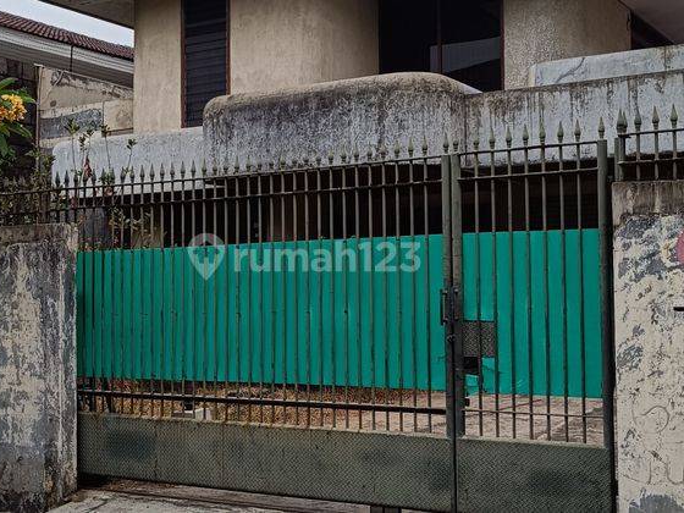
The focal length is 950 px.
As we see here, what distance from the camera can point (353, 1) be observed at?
1335cm

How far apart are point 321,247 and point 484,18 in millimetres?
7533

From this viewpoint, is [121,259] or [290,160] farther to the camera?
[290,160]

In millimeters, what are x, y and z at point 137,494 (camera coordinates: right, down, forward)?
(-1573, 1827, 7267)

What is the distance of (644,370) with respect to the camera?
5.20 metres

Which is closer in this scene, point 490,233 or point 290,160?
point 490,233

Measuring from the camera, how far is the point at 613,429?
546 centimetres

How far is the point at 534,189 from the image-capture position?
39.7 feet

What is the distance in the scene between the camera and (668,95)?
31.3ft

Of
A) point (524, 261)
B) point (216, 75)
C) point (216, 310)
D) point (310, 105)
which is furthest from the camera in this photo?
point (216, 75)

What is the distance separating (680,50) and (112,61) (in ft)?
48.4

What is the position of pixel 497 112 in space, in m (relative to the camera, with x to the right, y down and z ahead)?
(1.66, -1.53, 10.22)

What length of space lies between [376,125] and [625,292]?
5436 mm

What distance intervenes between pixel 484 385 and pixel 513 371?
25 cm

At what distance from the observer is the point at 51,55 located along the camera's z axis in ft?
69.0

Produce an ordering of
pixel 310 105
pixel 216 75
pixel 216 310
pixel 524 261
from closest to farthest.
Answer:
pixel 524 261, pixel 216 310, pixel 310 105, pixel 216 75

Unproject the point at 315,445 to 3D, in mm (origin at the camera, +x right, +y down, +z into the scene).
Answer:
(-175, 1253, 6318)

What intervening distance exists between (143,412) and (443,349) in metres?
2.57

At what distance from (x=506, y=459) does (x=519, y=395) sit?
0.40 m

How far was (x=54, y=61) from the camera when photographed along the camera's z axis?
838 inches

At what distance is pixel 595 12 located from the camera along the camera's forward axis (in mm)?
12785

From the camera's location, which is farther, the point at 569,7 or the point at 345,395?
the point at 569,7

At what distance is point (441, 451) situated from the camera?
5924mm
